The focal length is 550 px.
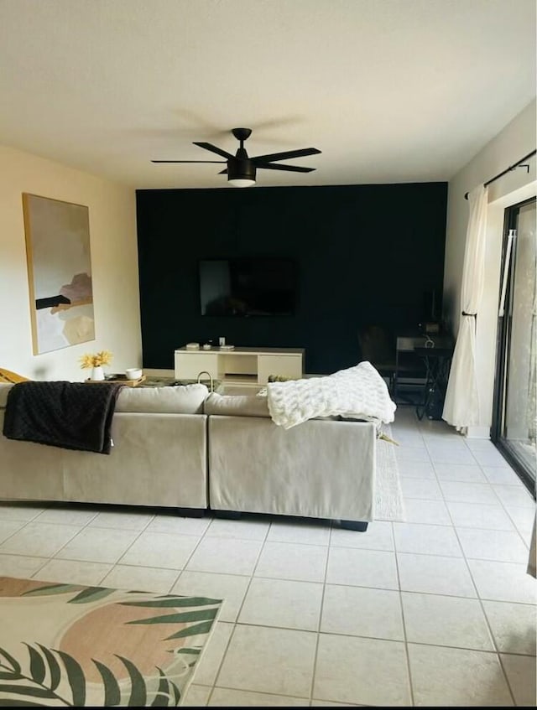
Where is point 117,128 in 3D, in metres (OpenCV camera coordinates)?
(-1.13, -1.70, 4.12)

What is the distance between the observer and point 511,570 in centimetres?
276

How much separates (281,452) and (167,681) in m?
1.38

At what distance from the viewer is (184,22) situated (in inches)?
93.5

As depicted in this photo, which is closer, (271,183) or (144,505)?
(144,505)

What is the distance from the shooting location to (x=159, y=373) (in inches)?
297

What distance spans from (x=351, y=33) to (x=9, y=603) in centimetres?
301

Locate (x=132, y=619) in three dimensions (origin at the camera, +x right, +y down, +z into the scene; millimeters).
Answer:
(-585, 1145, 2375)

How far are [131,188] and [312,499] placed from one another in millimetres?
5342

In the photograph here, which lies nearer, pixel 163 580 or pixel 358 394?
pixel 163 580

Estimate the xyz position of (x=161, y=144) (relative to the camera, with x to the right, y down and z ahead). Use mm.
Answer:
(-905, -1781, 4648)

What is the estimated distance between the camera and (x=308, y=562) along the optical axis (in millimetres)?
2855

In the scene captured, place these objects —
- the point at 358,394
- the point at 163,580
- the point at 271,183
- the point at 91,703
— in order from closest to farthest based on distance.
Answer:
the point at 91,703 < the point at 163,580 < the point at 358,394 < the point at 271,183

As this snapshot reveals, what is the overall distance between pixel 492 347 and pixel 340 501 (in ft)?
8.08

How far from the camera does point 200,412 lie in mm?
3309

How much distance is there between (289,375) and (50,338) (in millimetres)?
2824

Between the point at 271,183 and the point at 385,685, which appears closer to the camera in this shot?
the point at 385,685

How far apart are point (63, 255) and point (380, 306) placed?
12.5 ft

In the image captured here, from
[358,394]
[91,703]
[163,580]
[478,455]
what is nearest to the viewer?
[91,703]

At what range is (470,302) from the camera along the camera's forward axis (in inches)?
188

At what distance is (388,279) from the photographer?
6926mm

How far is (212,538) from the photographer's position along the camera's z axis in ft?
10.2

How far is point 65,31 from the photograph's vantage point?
8.10ft
